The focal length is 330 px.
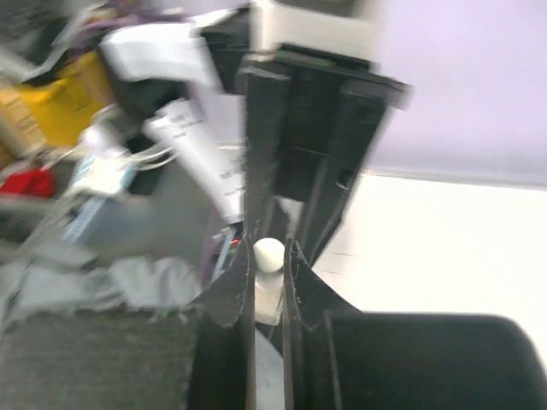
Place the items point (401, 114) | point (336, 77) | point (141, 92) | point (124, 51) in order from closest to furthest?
1. point (336, 77)
2. point (124, 51)
3. point (141, 92)
4. point (401, 114)

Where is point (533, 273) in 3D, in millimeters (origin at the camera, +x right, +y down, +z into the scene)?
(432, 108, 550)

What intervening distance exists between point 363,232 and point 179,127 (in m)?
0.391

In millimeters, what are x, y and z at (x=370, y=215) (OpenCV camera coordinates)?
(192, 13, 667)

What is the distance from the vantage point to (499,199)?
2.146 feet

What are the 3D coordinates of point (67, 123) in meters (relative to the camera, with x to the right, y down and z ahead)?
(-1.344, -0.559, 2.151)

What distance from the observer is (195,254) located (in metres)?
0.646

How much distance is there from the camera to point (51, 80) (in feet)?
6.936

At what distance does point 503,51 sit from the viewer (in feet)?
1.820

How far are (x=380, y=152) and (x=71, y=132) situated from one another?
7.035ft

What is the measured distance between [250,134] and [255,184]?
0.026 metres

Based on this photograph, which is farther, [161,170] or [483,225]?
[161,170]

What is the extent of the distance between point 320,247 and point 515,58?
603mm

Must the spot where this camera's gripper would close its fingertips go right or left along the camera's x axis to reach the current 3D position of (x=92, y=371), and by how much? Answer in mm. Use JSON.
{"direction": "left", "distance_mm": 16}

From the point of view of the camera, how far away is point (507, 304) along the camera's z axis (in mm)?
523

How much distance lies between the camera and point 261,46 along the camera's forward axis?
0.166 meters

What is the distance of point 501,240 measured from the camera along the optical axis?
59.6 cm

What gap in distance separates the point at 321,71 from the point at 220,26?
164 mm

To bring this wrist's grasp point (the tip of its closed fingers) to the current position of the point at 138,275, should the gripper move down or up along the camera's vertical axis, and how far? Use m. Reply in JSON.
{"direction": "down", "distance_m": 0.093}

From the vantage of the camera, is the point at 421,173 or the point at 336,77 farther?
the point at 421,173

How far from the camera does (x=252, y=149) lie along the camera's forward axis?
169mm

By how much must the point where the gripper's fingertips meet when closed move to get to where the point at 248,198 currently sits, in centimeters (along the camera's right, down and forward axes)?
(-1.3, -2.3, 2.9)

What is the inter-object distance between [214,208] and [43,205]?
16.58 inches

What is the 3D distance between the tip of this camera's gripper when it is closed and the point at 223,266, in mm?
500

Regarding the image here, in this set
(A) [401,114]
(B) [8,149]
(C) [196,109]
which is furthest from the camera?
(B) [8,149]

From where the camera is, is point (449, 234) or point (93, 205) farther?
point (93, 205)

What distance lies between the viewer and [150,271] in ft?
1.818
